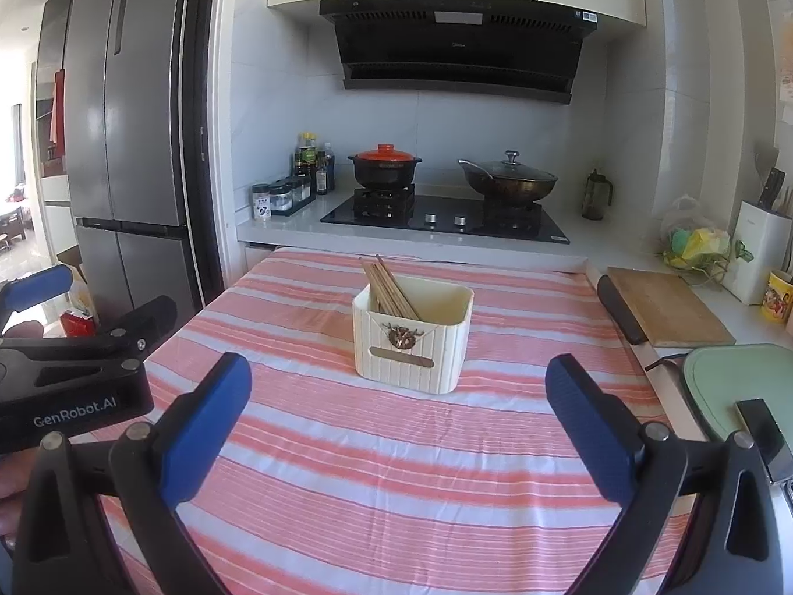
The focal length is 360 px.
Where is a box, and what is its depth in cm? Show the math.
Position in the image: (397, 351)
Opposite edges: (353, 324), (466, 342)
Apparent size = sqrt((466 - 353)^2 + (342 - 324)^2) = 114 px
True size: about 15.8 cm
Depth = focal length * true size / apparent size = 360 * 15.8 / 114 = 49.9 cm
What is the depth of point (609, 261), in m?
0.838
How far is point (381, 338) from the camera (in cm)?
48.6
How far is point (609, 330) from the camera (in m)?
0.630
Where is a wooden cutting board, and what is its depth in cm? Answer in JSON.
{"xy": [672, 317], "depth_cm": 52.4}
